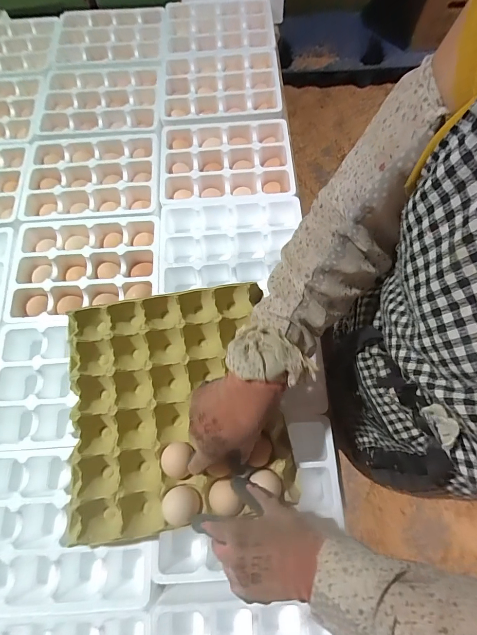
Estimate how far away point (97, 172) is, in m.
0.61
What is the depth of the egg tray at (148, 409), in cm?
45.6
